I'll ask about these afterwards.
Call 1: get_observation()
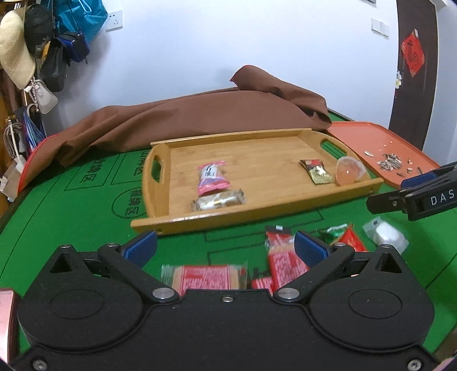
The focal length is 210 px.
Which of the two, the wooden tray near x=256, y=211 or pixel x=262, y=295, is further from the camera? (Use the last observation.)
The wooden tray near x=256, y=211.

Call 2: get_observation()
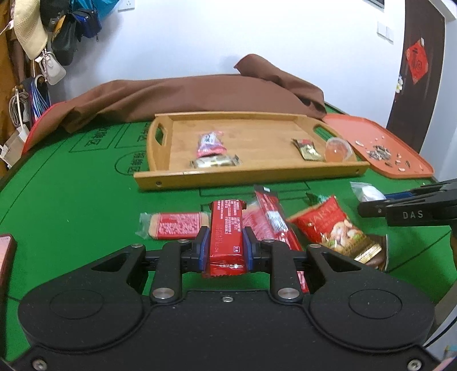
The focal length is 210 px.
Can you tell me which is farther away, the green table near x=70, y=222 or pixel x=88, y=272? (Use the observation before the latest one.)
The green table near x=70, y=222.

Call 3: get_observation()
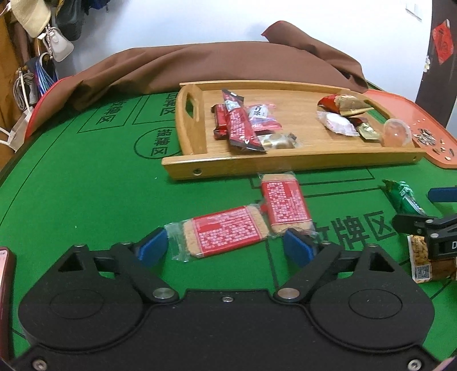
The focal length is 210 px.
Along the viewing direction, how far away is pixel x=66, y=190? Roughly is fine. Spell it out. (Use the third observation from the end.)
Thirty-three centimetres.

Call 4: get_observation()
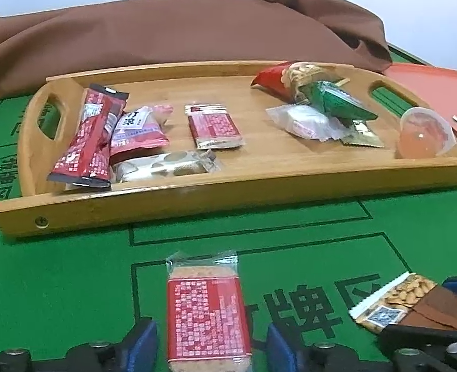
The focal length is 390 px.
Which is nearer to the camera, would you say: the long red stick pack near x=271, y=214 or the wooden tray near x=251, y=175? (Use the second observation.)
The long red stick pack.

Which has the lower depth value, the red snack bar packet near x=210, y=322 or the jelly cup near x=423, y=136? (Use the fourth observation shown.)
The red snack bar packet.

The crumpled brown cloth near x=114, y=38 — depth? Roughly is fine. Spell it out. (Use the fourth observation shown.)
Forty-three centimetres.

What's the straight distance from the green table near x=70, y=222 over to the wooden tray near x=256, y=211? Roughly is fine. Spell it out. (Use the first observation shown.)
Twenty-eight centimetres.

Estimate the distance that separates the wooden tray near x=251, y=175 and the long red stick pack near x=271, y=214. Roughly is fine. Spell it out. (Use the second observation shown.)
Eight centimetres.

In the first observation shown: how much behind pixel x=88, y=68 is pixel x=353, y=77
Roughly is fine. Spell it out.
Twenty-three centimetres.

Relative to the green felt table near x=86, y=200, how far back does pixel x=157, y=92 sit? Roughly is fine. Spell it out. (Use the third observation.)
Twenty-two centimetres.

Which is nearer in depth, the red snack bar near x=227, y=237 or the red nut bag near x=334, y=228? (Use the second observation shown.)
The red snack bar.

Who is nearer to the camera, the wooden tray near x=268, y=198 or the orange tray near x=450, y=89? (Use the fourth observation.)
The wooden tray.

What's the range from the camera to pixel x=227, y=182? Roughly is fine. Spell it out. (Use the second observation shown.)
Twenty-eight centimetres.

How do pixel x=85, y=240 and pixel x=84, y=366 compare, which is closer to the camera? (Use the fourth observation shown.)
Pixel x=84, y=366.

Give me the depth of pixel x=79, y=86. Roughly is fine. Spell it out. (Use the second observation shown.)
Eighty-three centimetres.

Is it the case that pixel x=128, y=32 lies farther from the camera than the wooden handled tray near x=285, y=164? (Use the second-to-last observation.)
Yes.

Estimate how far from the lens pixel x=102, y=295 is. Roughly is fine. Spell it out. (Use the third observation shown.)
Five centimetres.

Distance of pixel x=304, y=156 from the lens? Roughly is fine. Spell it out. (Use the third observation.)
Twenty centimetres.

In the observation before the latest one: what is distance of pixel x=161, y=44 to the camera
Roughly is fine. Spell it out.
Seventy-seven centimetres.

